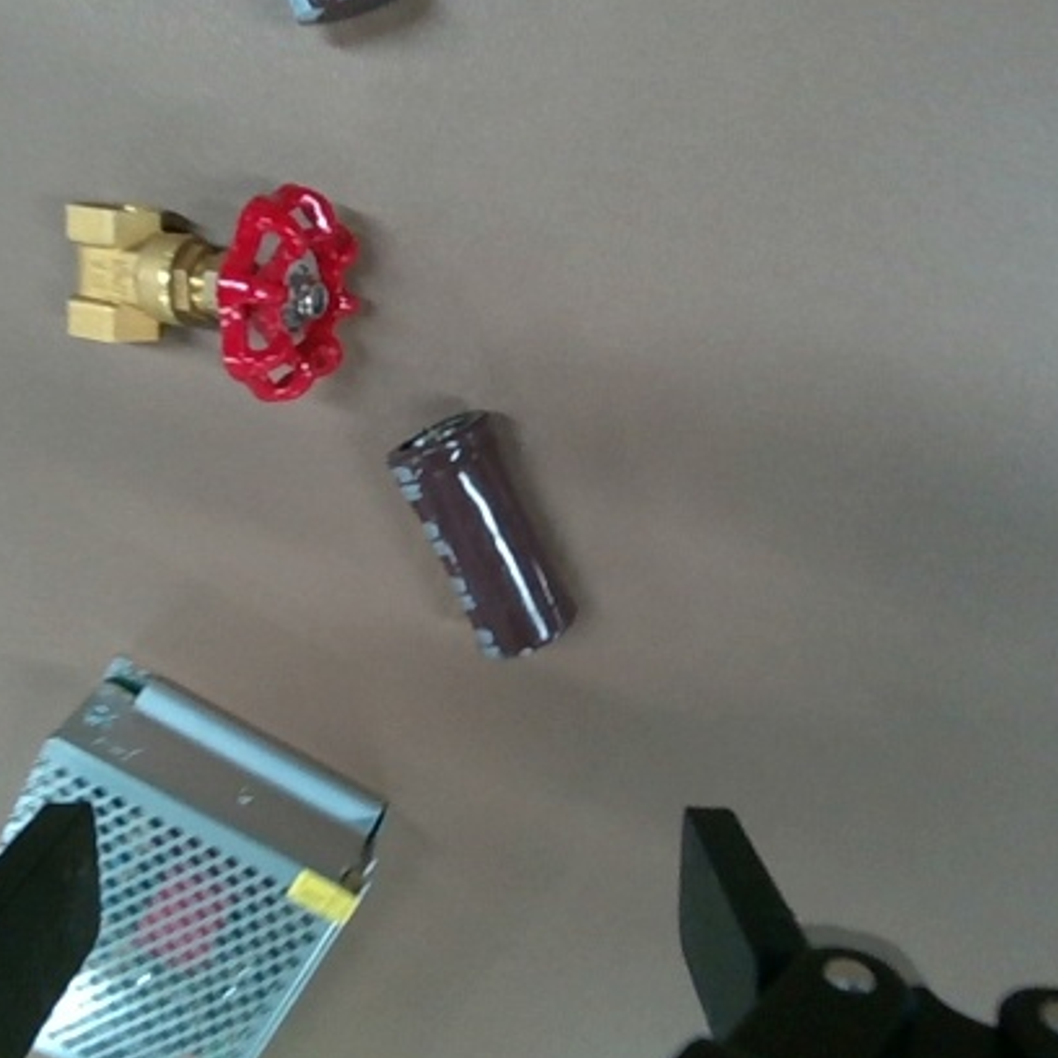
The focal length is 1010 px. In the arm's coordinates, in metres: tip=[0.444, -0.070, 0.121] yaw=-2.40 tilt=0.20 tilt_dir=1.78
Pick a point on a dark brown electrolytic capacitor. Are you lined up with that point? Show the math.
Dark brown electrolytic capacitor: pixel (481, 530)
Going straight down, the gripper lands at: (455, 608)
Error right in the image ≈ 0.008 m
Error up in the image ≈ 0.022 m
Image right, in the arm's axes = (cos(yaw), sin(yaw)) = (cos(-2.40), sin(-2.40)) = (-0.737, -0.675)
Image up, in the arm's axes = (-sin(yaw), cos(yaw)) = (0.675, -0.737)
Move = error right * image right + error up * image up = 0.008 * (-0.737, -0.675) + 0.022 * (0.675, -0.737) = (0.009, -0.022) m
Target = tip + move = (0.444, -0.070) + (0.009, -0.022) = (0.453, -0.092) m
Distance to move = sqrt(0.009^2 + (-0.022)^2) = 0.024 m
Lined up (within 0.02 m)? 0.024 >= 0.02, so no
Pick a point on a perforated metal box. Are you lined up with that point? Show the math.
Perforated metal box: pixel (172, 864)
Going straight down, the gripper lands at: (455, 608)
Error right in the image ≈ -0.082 m
Error up in the image ≈ -0.078 m
Image right, in the arm's axes = (cos(yaw), sin(yaw)) = (cos(-2.40), sin(-2.40)) = (-0.737, -0.675)
Image up, in the arm's axes = (-sin(yaw), cos(yaw)) = (0.675, -0.737)
Move = error right * image right + error up * image up = -0.082 * (-0.737, -0.675) + (-0.078) * (0.675, -0.737) = (0.008, 0.113) m
Target = tip + move = (0.444, -0.070) + (0.008, 0.113) = (0.452, 0.043) m
Distance to move = sqrt(0.008^2 + 0.113^2) = 0.113 m
Lined up (within 0.02 m)? 0.113 >= 0.02, so no
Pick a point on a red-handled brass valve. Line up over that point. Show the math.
Red-handled brass valve: pixel (250, 296)
Going straight down, the gripper lands at: (455, 608)
Error right in the image ≈ -0.041 m
Error up in the image ≈ 0.085 m
Image right, in the arm's axes = (cos(yaw), sin(yaw)) = (cos(-2.40), sin(-2.40)) = (-0.737, -0.675)
Image up, in the arm's axes = (-sin(yaw), cos(yaw)) = (0.675, -0.737)
Move = error right * image right + error up * image up = -0.041 * (-0.737, -0.675) + 0.085 * (0.675, -0.737) = (0.088, -0.035) m
Target = tip + move = (0.444, -0.070) + (0.088, -0.035) = (0.532, -0.105) m
Distance to move = sqrt(0.088^2 + (-0.035)^2) = 0.095 m
Lined up to begin with (within 0.02 m)? 0.095 >= 0.02, so no
